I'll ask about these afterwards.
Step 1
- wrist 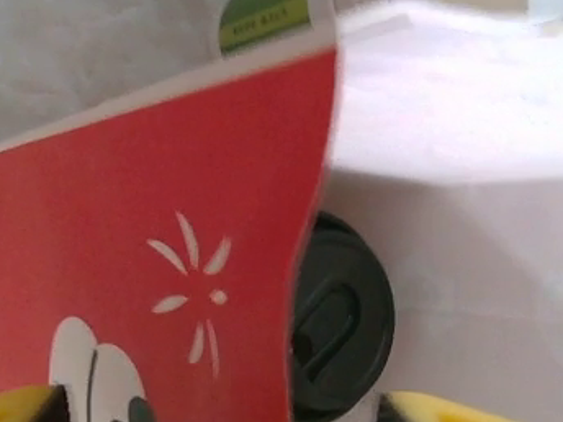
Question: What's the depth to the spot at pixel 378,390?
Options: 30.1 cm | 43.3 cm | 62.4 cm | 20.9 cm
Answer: 30.1 cm

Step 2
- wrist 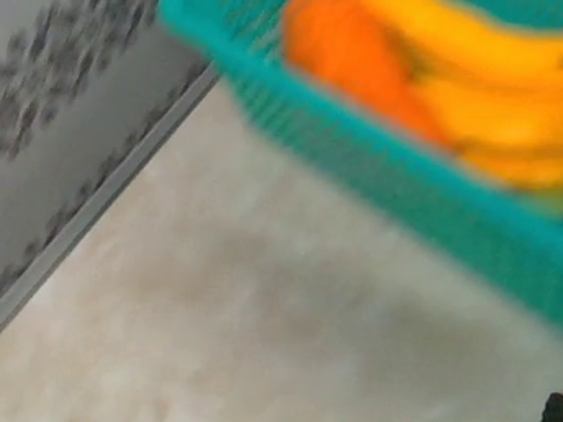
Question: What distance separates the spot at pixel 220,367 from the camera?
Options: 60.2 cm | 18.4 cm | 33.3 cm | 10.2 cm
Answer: 33.3 cm

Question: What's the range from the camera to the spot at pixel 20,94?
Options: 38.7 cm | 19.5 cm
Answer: 38.7 cm

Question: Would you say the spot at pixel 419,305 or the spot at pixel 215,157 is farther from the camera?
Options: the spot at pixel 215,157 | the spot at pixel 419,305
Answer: the spot at pixel 215,157

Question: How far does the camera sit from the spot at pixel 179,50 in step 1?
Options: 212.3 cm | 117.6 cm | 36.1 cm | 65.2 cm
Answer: 36.1 cm

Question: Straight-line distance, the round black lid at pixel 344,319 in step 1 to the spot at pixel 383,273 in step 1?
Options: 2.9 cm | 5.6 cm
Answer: 2.9 cm

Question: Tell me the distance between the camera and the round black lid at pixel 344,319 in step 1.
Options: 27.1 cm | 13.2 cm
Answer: 27.1 cm

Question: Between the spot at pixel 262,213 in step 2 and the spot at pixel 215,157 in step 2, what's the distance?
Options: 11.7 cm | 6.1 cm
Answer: 6.1 cm

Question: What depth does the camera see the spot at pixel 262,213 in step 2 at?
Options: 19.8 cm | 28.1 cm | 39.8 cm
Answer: 39.8 cm

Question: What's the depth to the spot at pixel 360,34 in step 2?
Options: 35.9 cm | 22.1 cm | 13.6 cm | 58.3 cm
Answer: 35.9 cm

